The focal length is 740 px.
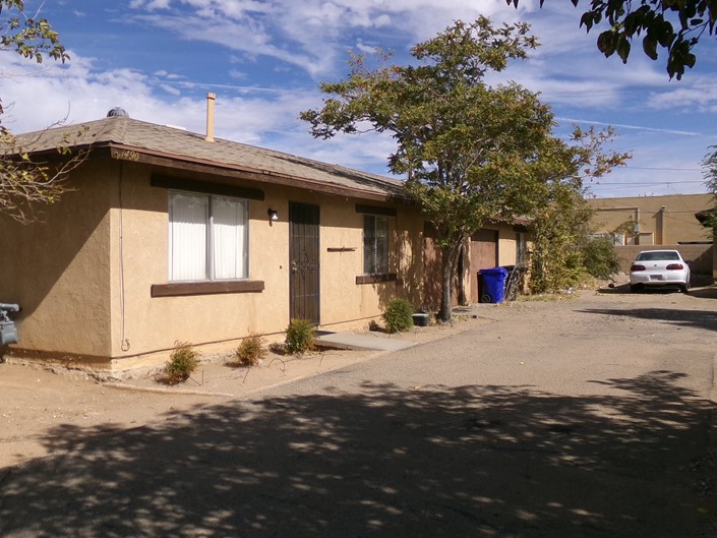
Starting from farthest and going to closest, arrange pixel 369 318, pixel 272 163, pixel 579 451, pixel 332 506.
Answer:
1. pixel 369 318
2. pixel 272 163
3. pixel 579 451
4. pixel 332 506

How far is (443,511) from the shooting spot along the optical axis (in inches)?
189

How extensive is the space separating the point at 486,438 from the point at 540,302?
16.3m

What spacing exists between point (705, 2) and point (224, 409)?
5615 mm

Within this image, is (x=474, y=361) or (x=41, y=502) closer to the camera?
(x=41, y=502)

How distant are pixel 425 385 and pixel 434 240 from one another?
9332 millimetres

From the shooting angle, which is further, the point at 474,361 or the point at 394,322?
the point at 394,322

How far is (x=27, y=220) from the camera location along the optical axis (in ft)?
30.9

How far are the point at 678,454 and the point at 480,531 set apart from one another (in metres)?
2.45

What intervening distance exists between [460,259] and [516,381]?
11.0 metres

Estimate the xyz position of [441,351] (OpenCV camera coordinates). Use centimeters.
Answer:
(132, 131, 1185)

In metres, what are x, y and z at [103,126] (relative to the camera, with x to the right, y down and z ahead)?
(-3.66, -2.04, 10.29)

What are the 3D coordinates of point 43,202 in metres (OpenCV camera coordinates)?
(-4.15, -0.87, 9.42)

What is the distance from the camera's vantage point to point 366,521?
182 inches

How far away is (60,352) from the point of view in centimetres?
923

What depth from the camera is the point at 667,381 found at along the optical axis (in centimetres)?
920

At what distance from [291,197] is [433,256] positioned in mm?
6462

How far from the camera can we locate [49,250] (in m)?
9.32

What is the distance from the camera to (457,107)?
14.4 m

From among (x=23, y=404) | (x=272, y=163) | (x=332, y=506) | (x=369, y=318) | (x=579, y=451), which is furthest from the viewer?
(x=369, y=318)

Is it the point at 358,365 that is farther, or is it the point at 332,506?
the point at 358,365

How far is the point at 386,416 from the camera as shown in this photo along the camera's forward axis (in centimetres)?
737

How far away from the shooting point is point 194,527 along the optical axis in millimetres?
4517
